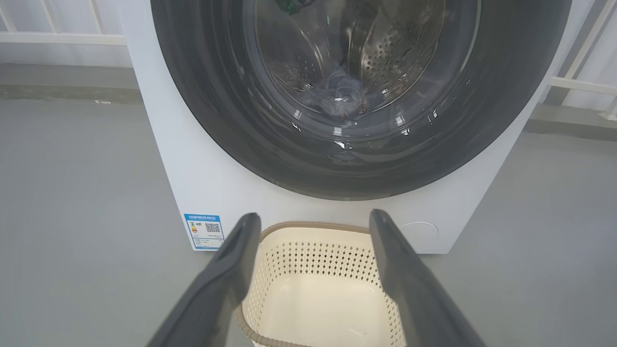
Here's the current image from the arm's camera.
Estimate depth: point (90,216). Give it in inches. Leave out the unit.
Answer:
27.5
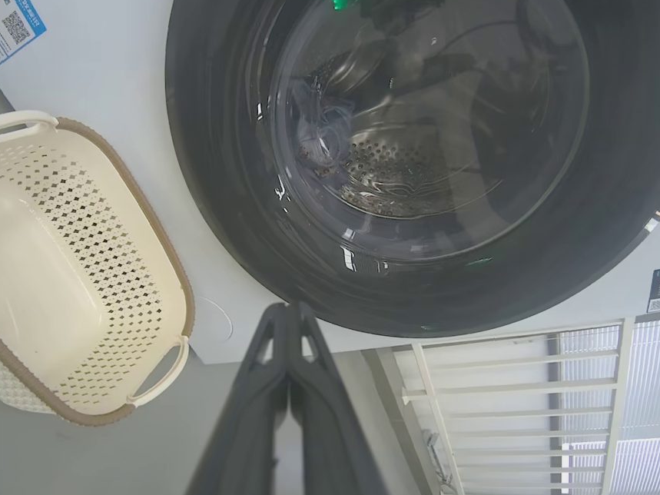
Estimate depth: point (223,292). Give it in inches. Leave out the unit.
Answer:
21.4
